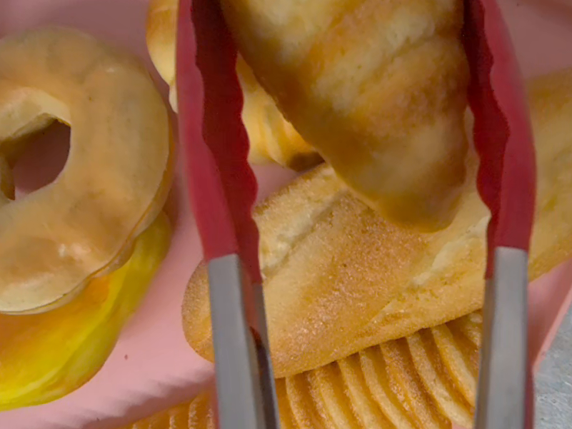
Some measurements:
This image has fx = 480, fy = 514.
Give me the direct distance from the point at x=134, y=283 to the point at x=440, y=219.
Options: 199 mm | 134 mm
134 mm

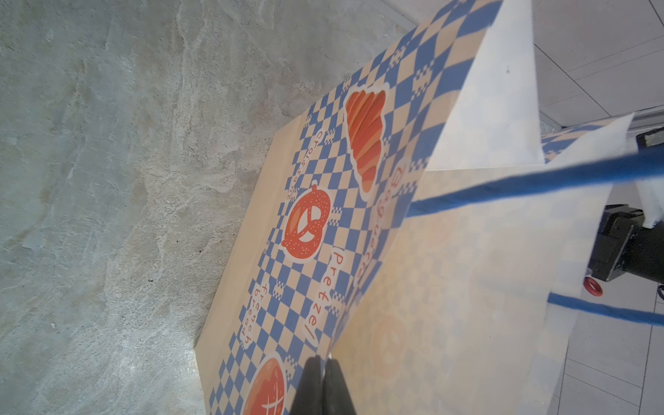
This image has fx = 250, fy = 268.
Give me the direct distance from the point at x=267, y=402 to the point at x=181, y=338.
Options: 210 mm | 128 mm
210 mm

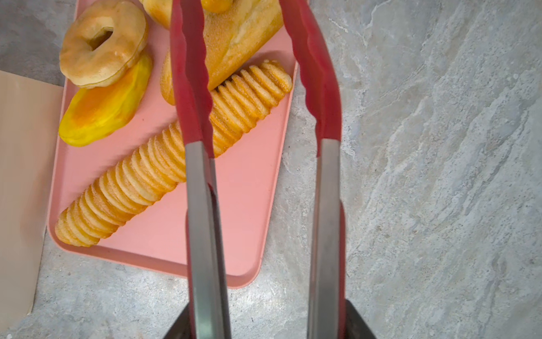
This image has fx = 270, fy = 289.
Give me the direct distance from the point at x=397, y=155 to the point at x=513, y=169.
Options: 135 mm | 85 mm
135 mm

